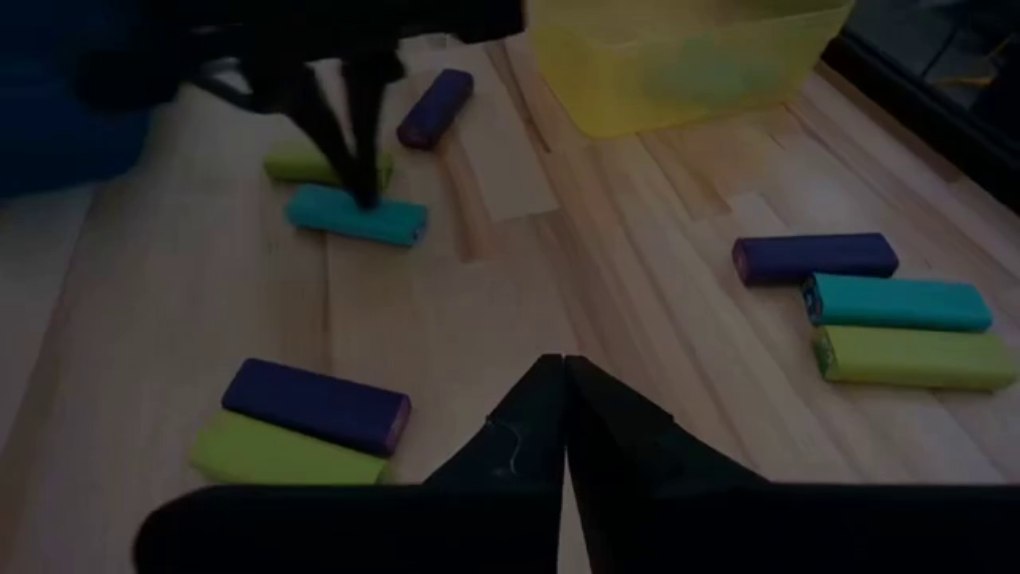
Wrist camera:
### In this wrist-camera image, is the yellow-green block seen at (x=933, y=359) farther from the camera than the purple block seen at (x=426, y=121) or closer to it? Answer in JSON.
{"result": "closer"}

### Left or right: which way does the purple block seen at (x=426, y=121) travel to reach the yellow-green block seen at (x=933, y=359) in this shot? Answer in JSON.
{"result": "right"}

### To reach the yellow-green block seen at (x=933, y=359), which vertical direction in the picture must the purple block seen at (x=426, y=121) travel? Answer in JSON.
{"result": "down"}

